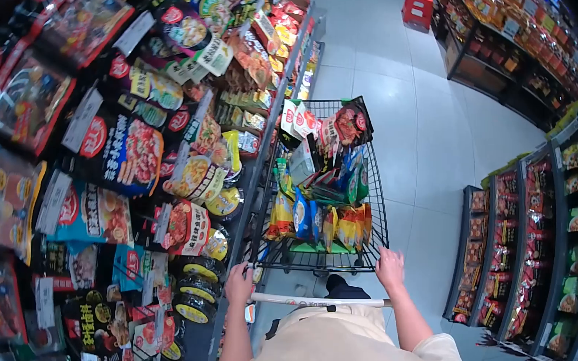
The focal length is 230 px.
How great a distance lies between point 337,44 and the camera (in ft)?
6.78

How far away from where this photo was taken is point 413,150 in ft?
5.59

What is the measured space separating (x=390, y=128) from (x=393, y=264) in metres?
1.49

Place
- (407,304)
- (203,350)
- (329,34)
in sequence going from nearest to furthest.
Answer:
(407,304), (203,350), (329,34)

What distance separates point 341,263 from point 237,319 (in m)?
1.05

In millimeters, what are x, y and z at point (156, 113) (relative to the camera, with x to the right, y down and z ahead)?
(-367, -197, 538)

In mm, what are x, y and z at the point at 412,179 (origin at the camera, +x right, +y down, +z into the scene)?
(989, -27, 1626)

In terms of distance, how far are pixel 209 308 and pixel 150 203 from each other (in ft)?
1.86

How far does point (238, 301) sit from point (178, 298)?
1.568ft

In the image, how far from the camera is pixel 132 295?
0.56 meters

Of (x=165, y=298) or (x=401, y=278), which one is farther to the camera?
(x=165, y=298)

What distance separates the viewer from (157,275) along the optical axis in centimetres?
66.6

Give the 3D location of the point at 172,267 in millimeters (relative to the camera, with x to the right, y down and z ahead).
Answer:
(-519, 382, 861)

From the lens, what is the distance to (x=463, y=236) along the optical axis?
1323 millimetres

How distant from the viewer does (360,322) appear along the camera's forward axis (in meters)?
0.40

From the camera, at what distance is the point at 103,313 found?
405 millimetres

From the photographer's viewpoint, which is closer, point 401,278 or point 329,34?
point 401,278

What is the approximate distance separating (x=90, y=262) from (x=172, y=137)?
0.48 meters

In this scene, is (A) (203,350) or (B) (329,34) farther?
(B) (329,34)

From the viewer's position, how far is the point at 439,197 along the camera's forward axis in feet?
5.05

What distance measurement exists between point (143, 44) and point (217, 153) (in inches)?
24.29

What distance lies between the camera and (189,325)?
88.0 cm

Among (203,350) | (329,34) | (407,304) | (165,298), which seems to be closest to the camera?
(407,304)
